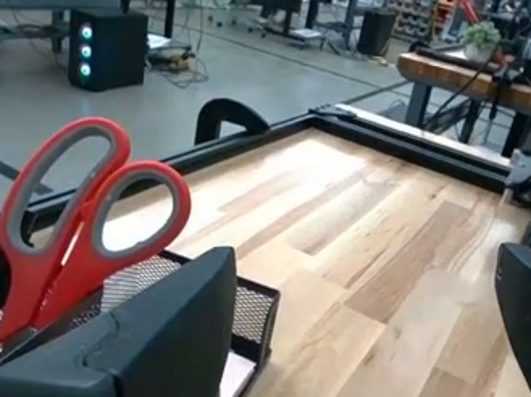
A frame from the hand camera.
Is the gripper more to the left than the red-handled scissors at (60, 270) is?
No
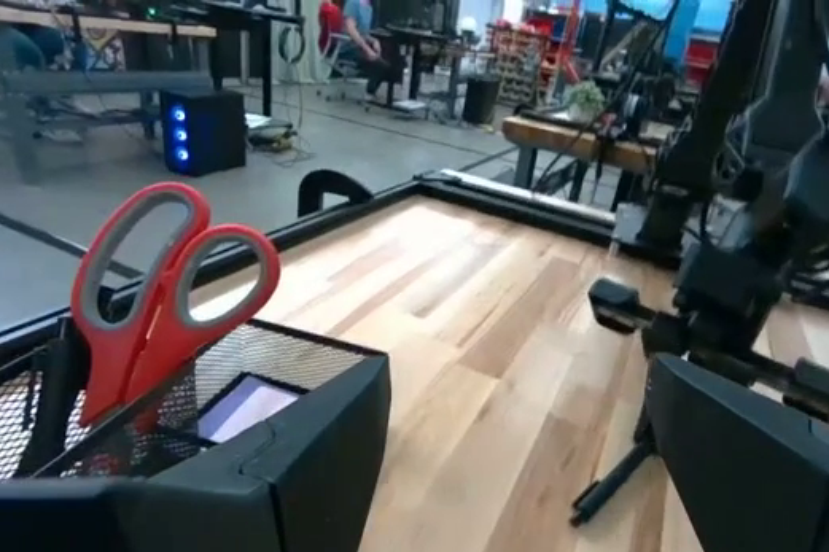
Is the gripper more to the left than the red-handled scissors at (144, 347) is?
No
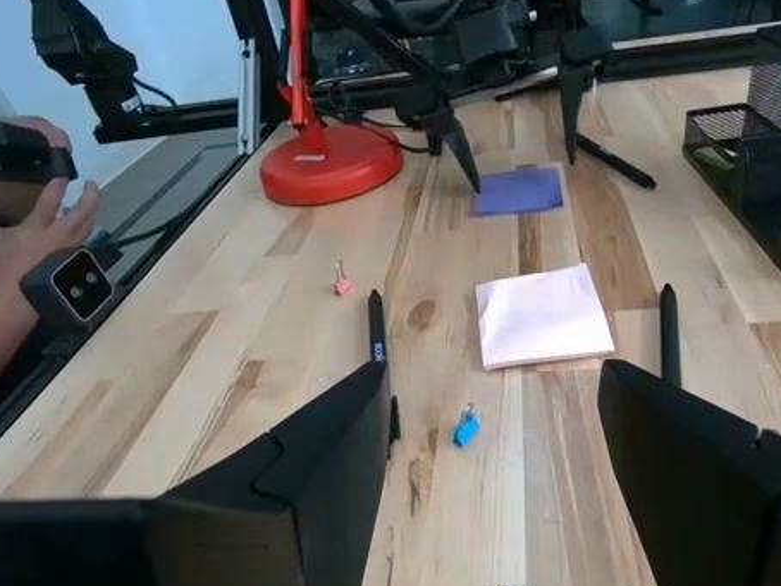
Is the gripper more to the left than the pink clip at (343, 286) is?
No
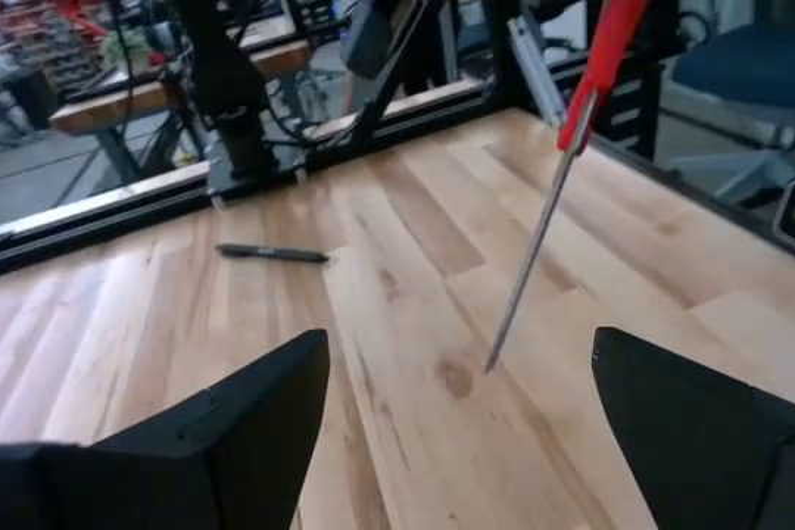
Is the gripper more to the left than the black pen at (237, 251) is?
No
